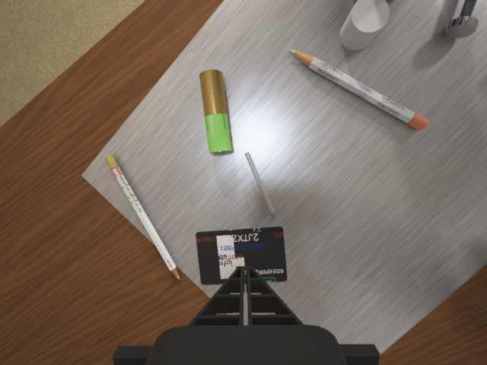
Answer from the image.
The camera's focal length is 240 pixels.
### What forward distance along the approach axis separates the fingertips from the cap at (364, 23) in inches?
1.8 inches

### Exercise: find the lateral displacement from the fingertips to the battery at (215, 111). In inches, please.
left: 1.0 inches

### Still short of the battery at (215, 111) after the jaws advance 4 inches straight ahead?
nope

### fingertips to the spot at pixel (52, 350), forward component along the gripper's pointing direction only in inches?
2.3 inches

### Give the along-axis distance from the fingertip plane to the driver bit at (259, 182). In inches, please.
2.4 inches

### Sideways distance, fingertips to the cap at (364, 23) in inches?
right: 3.5 inches

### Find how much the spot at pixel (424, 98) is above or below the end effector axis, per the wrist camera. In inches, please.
up: 5.1 inches

